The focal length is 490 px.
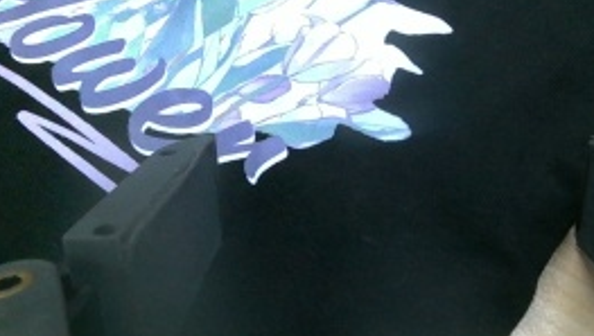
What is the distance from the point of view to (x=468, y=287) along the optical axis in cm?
9.2

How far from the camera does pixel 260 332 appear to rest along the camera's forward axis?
0.096 meters

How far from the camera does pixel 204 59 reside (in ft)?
0.414

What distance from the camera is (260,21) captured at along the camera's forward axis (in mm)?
130

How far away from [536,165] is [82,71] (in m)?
0.111

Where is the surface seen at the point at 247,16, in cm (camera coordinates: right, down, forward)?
(-1.3, -4.1, 13.1)

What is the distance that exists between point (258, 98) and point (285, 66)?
0.036 ft

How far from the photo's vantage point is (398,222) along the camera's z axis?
10.1 centimetres

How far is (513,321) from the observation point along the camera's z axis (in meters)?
0.088

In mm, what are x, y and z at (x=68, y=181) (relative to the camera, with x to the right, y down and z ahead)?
(-49, 3, 112)

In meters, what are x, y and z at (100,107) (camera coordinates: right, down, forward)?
(-0.047, -0.015, 0.123)

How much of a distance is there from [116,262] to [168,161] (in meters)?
0.023

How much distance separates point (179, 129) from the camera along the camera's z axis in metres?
0.118

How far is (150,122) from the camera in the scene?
0.120 metres

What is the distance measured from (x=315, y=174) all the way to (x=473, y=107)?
0.132 ft

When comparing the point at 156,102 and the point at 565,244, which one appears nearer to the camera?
the point at 565,244

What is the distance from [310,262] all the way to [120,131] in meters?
0.055

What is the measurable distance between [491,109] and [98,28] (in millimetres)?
104

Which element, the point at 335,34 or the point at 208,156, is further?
the point at 335,34

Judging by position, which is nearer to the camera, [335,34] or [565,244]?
[565,244]

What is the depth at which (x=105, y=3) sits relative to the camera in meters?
0.139
